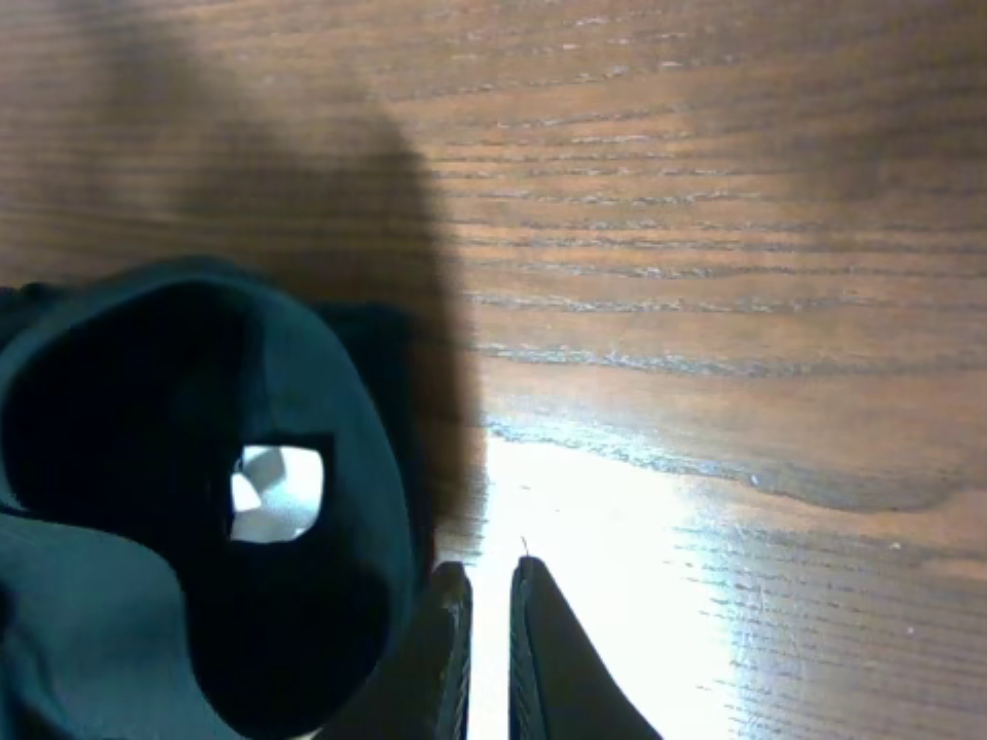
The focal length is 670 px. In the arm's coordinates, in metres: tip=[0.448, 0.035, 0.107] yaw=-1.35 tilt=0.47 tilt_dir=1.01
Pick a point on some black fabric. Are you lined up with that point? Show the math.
Black fabric: at (19, 531)
Spot straight below the gripper: (624, 446)
Offset right in the image ≈ -0.154 m
Offset up in the image ≈ -0.021 m
Image right, in the arm's axes = (cos(yaw), sin(yaw)) = (cos(-1.35), sin(-1.35)) = (0.219, -0.976)
Image up, in the arm's axes = (-sin(yaw), cos(yaw)) = (0.976, 0.219)
Move = offset right * image right + offset up * image up = -0.154 * (0.219, -0.976) + (-0.021) * (0.976, 0.219) = (-0.054, 0.146) m
Target = tip + move = (0.448, 0.035) + (-0.054, 0.146) = (0.394, 0.181) m
Length of the move = sqrt((-0.054)^2 + 0.146^2) = 0.156 m
Lined up (within 0.02 m)? 0.156 >= 0.02, so no
